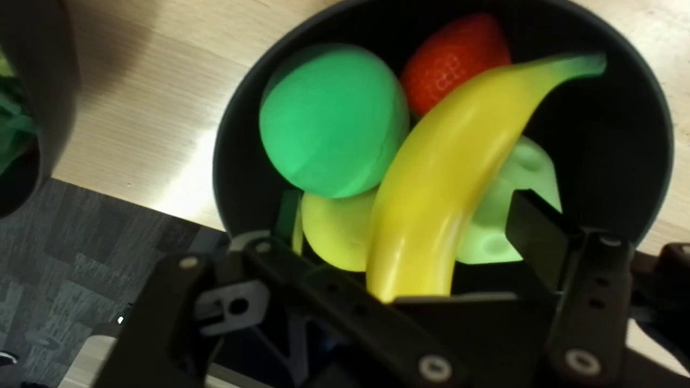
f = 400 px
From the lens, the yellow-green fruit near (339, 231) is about 0.173 m away.
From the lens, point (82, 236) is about 1.688 m away.
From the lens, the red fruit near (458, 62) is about 0.150 m away.
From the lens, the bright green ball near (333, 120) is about 0.149 m away.
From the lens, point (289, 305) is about 0.094 m away.
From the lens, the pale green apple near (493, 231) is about 0.159 m away.
